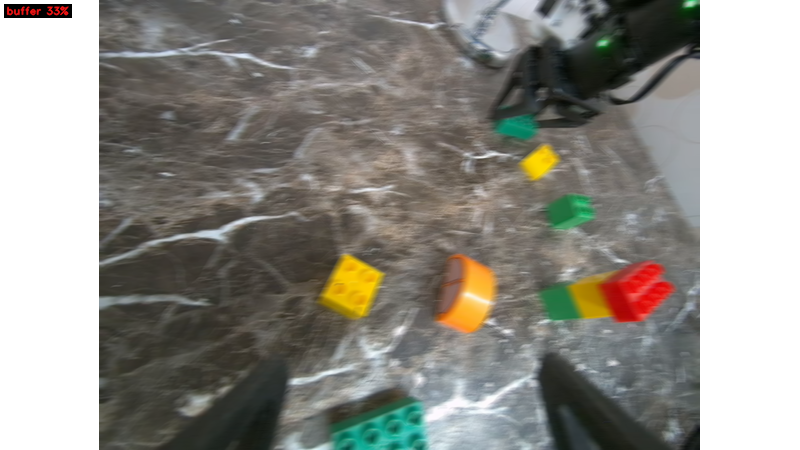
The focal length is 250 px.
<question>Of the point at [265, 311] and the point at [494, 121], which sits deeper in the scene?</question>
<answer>the point at [494, 121]</answer>
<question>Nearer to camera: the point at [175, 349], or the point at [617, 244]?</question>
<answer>the point at [175, 349]</answer>
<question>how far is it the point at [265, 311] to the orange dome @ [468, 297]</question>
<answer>approximately 15.6 cm</answer>
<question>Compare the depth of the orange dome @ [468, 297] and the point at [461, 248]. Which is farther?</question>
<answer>the point at [461, 248]</answer>
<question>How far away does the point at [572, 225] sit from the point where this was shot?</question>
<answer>approximately 32.5 cm</answer>
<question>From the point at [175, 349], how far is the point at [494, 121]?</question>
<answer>approximately 40.1 cm</answer>
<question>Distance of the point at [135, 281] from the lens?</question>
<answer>approximately 16.9 cm</answer>
